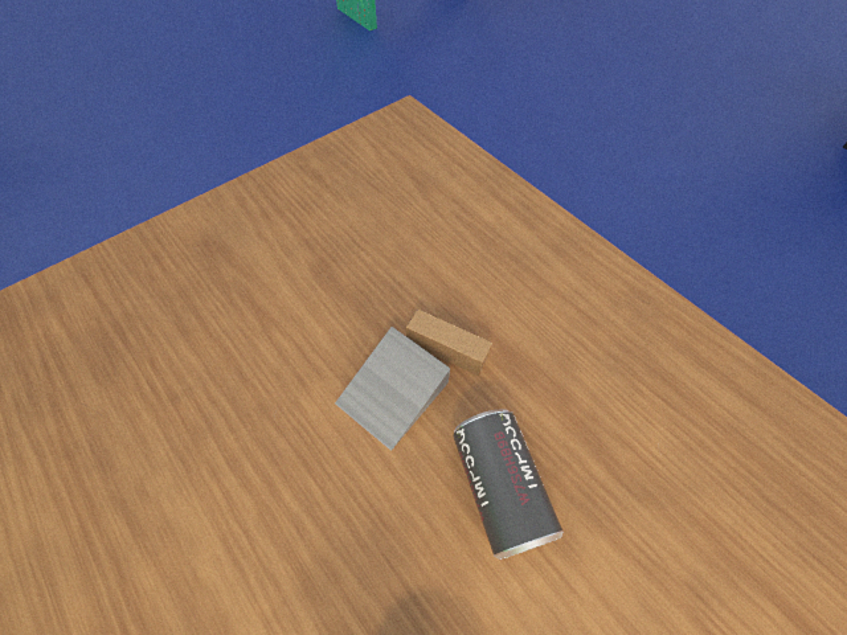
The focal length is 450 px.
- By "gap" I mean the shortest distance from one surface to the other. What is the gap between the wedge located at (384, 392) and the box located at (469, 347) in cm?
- 1 cm
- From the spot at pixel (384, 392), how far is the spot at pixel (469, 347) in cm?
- 11 cm
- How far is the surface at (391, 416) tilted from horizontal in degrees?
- 21°
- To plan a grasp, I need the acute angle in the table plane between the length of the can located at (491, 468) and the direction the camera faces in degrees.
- 18°
